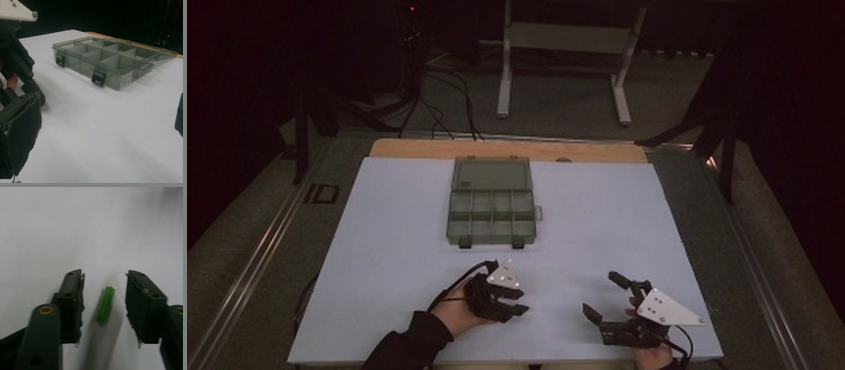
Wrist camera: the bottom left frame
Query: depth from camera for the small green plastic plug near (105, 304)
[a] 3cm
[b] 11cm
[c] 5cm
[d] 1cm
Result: b
